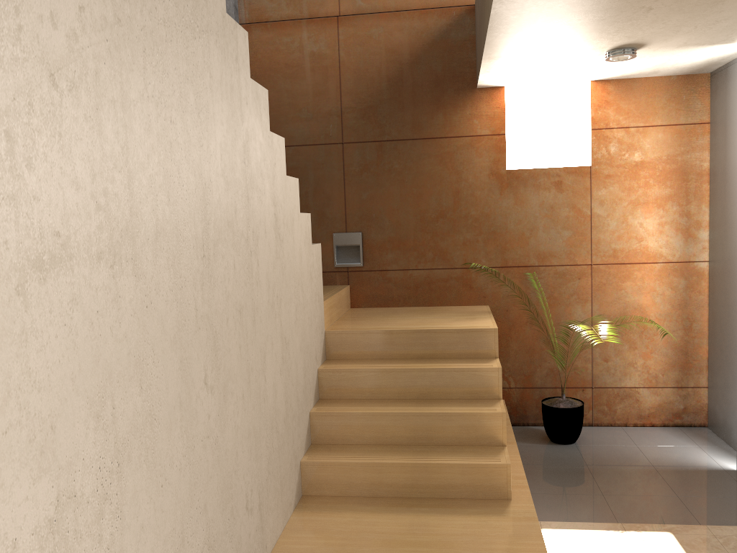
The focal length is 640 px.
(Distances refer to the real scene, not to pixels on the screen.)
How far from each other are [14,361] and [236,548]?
4.60 ft

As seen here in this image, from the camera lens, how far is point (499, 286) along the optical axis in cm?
476

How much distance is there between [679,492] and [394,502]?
1.70m

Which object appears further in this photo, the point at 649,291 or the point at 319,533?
the point at 649,291

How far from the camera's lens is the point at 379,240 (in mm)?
4850

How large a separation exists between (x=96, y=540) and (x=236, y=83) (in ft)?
5.45

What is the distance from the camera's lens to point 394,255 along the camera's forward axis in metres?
4.85

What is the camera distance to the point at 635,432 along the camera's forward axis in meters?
4.61

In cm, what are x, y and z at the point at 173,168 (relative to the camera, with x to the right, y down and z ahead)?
(-57, -31, 186)

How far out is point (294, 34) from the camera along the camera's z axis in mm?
4794

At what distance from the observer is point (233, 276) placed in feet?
7.67

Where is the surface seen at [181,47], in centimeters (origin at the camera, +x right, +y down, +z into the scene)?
(-57, -69, 193)

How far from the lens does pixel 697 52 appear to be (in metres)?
3.84

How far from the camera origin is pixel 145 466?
1.65m

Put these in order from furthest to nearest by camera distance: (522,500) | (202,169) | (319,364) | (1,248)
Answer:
(319,364)
(522,500)
(202,169)
(1,248)

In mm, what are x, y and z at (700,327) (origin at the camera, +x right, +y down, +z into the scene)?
(2396, 371, 4604)

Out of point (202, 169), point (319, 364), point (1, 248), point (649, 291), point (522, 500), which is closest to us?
point (1, 248)

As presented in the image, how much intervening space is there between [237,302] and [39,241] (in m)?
1.14

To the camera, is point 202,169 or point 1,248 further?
point 202,169

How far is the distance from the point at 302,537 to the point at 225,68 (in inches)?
78.3

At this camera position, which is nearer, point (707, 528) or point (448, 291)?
point (707, 528)

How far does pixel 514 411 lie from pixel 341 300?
158 cm

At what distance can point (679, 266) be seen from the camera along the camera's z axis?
4.58 m
